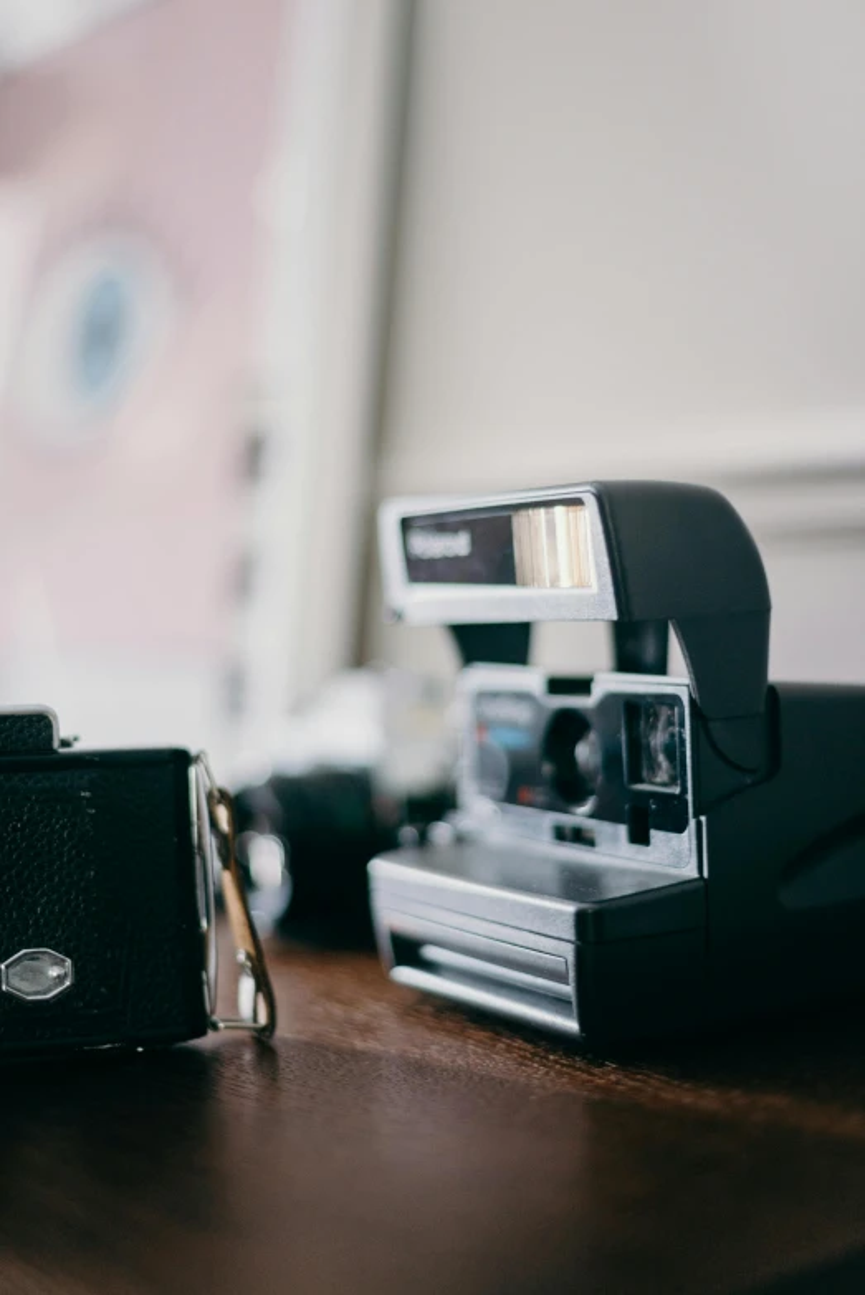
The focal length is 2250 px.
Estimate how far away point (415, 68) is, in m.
0.877
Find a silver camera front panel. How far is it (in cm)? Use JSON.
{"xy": [569, 821], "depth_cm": 59.5}
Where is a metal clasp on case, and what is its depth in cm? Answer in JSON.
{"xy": [237, 913], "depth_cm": 58.3}
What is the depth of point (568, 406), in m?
0.799
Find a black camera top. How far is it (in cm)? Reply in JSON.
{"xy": [596, 581], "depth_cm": 54.3}
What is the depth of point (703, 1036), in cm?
55.6
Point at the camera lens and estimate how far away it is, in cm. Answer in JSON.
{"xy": [571, 758], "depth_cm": 60.8}
